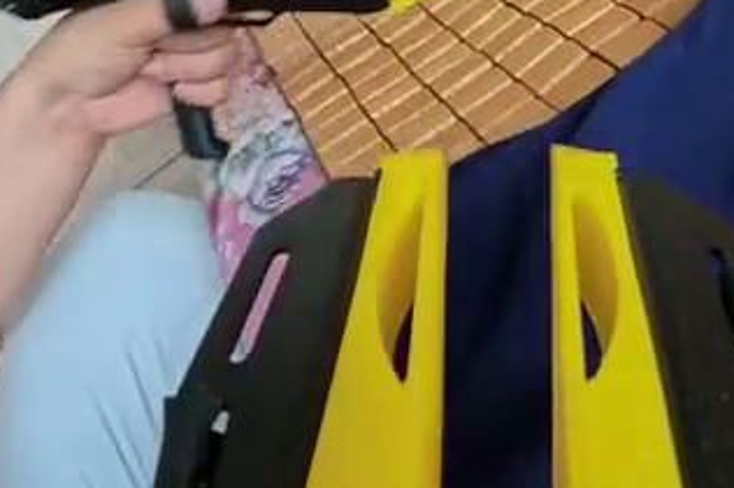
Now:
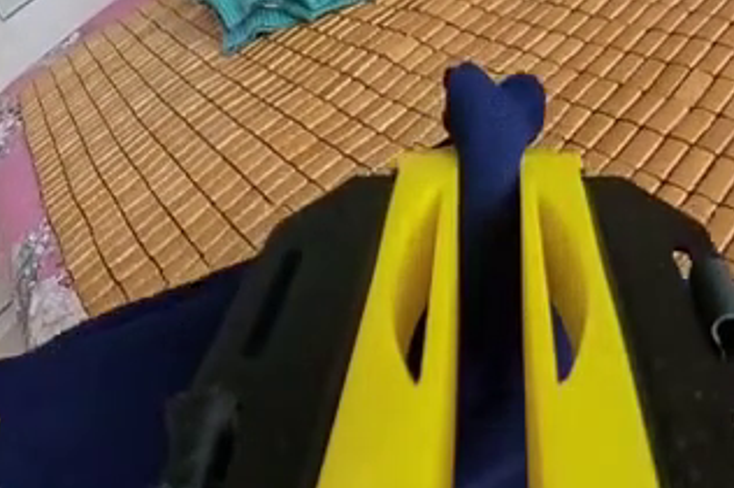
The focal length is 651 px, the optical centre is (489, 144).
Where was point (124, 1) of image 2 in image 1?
out of view
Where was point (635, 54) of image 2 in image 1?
out of view
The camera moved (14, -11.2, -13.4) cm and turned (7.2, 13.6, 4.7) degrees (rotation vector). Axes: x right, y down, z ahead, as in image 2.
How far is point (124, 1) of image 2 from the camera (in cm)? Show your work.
Match in image 1: out of view, so can't triangulate
Depth ≈ 120.5 cm
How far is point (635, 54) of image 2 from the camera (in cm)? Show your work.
Match in image 1: out of view, so can't triangulate
Depth ≈ 60.0 cm
